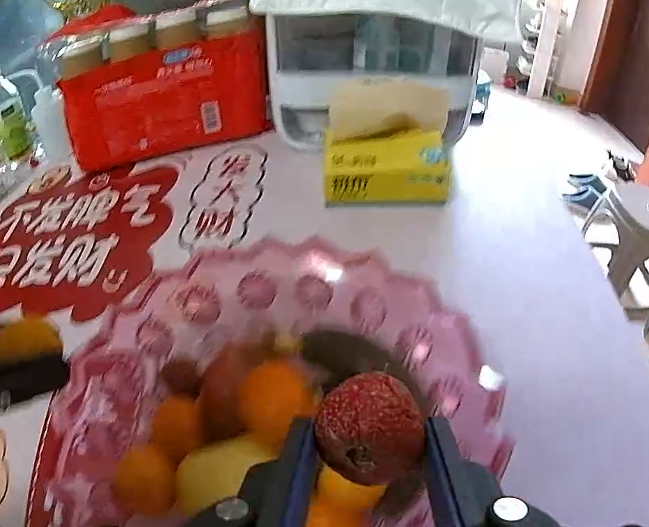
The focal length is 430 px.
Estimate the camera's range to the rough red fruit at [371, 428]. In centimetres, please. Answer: 10.3cm
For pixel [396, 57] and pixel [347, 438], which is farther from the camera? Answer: pixel [396, 57]
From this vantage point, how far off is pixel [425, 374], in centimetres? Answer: 26.1cm
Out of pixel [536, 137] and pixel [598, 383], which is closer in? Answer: pixel [598, 383]
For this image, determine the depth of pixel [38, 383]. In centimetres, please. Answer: 13.4cm
